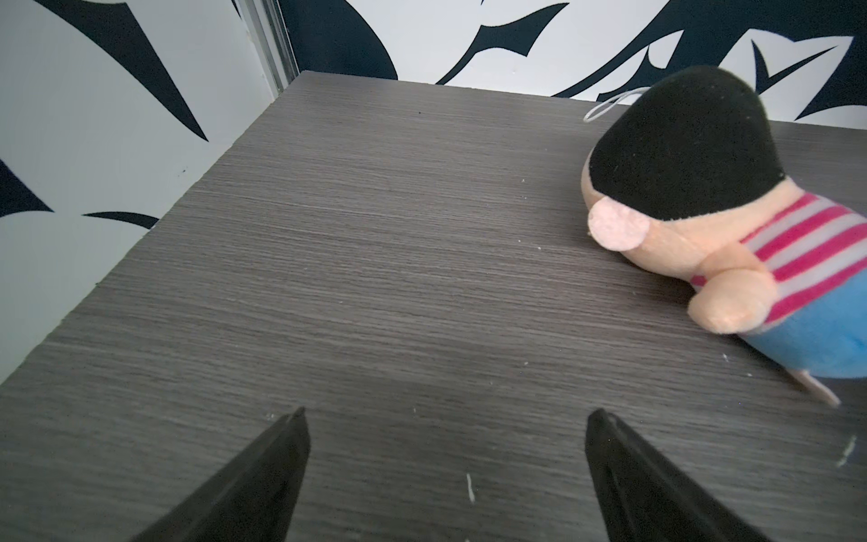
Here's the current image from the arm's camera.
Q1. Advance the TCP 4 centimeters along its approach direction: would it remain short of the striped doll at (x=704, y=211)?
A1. yes

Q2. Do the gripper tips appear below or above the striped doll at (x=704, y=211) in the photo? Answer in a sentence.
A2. The gripper tips appear below the striped doll at (x=704, y=211) in the photo.

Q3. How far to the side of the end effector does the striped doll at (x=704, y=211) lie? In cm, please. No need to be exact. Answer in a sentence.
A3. The left/right displacement of the striped doll at (x=704, y=211) relative to the tool tip is 13 centimeters right.

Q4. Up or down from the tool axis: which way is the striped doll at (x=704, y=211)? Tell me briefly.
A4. It's up in the gripper's frame.

